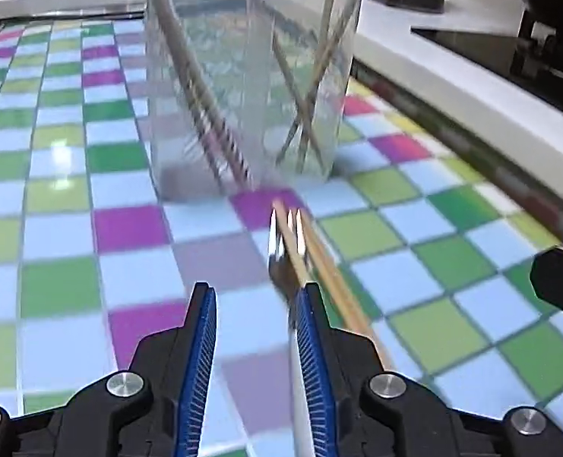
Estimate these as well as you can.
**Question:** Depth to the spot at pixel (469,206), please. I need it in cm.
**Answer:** 35.8cm

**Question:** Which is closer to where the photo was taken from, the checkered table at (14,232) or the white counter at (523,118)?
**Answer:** the checkered table

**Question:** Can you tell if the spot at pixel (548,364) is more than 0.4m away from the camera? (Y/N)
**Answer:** N

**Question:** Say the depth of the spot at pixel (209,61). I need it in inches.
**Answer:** 11.0in

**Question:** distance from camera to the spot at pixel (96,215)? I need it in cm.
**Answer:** 30.5cm

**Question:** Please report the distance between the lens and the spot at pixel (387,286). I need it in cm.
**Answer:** 28.3cm

